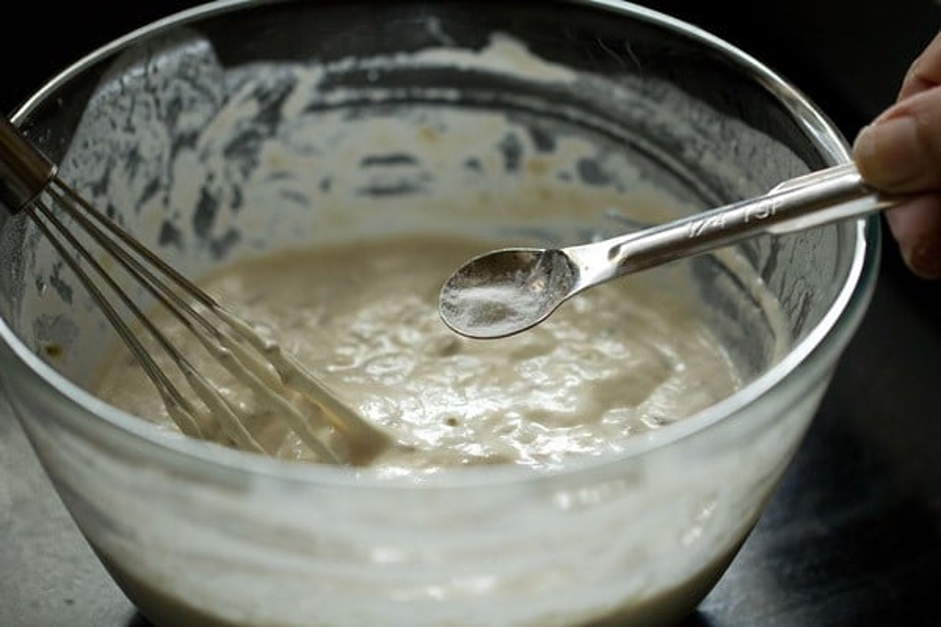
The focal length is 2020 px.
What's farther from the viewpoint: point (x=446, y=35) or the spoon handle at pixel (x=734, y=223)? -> Point (x=446, y=35)
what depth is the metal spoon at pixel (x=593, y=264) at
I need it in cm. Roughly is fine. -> 36cm
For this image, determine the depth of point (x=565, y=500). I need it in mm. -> 299mm
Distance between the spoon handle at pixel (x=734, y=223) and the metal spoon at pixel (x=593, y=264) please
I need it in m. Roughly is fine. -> 0.03m
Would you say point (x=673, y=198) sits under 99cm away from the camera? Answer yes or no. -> Yes
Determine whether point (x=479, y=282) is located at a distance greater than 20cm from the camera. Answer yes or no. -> Yes
